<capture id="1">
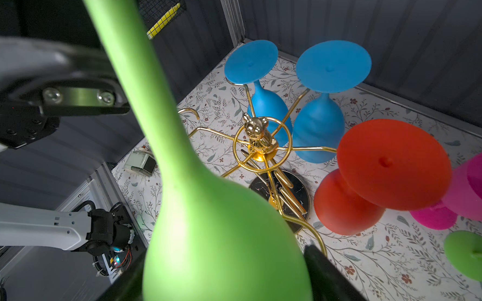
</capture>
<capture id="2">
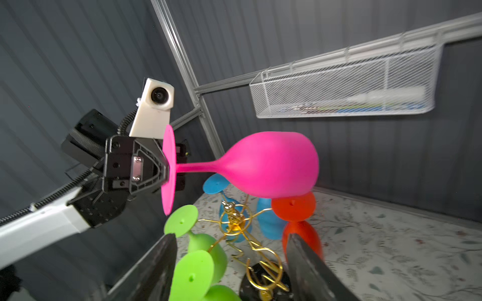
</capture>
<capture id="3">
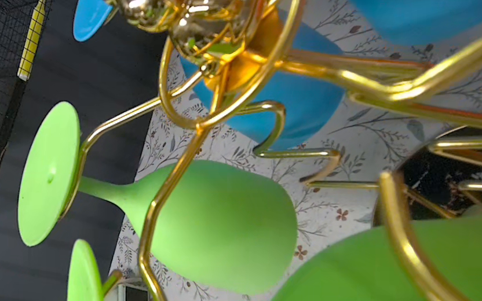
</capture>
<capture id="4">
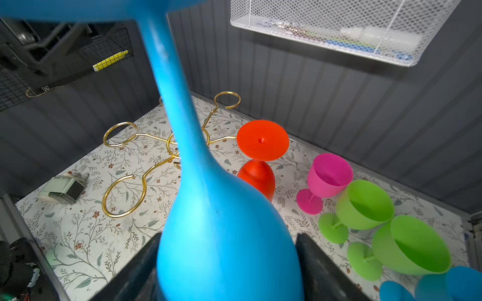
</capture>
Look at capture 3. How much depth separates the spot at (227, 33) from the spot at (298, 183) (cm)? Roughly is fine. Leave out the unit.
33
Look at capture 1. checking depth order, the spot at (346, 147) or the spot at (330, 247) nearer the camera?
spot at (346, 147)
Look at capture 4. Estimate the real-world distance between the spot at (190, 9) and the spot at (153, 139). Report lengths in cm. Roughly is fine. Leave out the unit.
48
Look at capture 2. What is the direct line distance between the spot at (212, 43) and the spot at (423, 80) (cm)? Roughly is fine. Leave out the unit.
64
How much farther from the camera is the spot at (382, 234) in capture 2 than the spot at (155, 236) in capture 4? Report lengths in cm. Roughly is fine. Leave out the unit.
39
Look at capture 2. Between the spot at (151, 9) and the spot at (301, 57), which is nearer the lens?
spot at (301, 57)
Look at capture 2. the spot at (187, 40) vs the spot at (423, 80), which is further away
spot at (187, 40)
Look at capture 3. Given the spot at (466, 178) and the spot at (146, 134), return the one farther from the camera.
spot at (146, 134)
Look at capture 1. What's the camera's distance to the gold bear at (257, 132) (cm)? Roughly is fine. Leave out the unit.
18
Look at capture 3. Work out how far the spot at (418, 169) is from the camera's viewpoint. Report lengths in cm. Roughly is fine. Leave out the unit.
38
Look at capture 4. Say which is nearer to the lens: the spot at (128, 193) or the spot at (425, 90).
spot at (425, 90)
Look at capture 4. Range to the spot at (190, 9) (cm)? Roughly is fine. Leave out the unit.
62
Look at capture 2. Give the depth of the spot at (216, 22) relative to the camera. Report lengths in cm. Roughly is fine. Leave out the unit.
63
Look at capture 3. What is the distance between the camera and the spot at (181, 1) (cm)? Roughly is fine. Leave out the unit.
13
